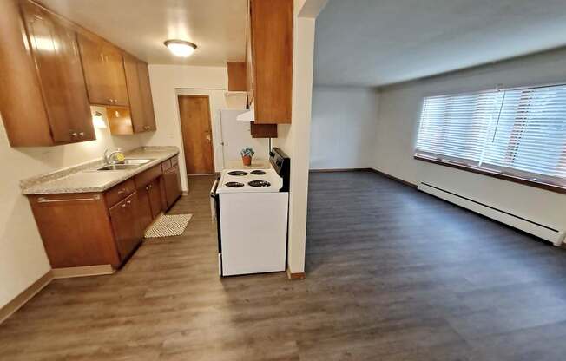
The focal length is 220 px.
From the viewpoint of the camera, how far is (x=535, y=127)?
9.43ft

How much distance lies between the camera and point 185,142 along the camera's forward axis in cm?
569

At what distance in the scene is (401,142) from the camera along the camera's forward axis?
17.8ft

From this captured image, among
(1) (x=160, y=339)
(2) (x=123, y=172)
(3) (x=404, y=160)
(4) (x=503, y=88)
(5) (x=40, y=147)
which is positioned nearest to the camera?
(1) (x=160, y=339)

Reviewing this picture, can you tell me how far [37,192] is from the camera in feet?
6.07

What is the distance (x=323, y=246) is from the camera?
2.69 m

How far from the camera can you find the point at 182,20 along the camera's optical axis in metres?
2.17

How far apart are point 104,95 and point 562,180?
560 cm

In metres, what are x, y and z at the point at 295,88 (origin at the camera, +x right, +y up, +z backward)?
(0.10, 0.72, -1.71)

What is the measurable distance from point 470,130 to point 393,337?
3778 millimetres

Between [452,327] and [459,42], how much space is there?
2.84 m

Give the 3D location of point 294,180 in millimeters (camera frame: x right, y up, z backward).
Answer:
(101, -4, -1897)

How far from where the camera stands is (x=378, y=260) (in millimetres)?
2412

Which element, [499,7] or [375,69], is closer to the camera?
[499,7]

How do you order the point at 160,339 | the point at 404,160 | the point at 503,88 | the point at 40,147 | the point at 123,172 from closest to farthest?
the point at 160,339
the point at 40,147
the point at 123,172
the point at 503,88
the point at 404,160

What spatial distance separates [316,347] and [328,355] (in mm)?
89

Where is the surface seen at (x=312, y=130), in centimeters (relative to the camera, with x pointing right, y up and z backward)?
(84, 140, -614)

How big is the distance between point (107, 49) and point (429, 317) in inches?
172

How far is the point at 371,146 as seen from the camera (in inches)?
255

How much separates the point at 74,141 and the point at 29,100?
441mm

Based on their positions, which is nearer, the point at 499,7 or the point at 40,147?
the point at 499,7

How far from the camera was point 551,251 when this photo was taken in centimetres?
260
